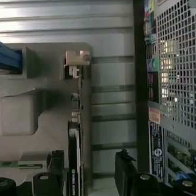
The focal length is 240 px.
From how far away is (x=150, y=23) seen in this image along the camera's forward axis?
283 mm

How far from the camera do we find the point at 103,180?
0.334m

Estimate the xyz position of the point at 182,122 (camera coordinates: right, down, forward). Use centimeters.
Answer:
(7.7, 2.2, 22.3)

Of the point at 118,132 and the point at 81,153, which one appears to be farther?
the point at 118,132

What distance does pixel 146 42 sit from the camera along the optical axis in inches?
11.83

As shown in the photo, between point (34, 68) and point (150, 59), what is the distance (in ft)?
0.487

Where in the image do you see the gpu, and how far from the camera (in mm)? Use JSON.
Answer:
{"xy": [75, 143], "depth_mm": 243}

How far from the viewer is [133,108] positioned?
33.0 cm

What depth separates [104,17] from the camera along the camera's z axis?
315 mm

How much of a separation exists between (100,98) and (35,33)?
12.5cm

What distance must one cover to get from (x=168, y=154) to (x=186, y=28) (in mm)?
167

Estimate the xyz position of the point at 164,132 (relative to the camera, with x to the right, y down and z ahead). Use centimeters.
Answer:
(8.6, 4.4, 31.4)

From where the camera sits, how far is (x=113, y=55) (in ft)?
1.054

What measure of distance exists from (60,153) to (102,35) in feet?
0.687

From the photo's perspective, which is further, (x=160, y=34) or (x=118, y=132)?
(x=118, y=132)

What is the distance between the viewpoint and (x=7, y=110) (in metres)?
0.170

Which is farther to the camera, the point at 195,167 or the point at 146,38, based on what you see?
the point at 146,38

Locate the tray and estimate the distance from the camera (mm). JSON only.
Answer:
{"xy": [14, 77], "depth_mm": 268}

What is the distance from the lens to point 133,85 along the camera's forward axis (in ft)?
1.074
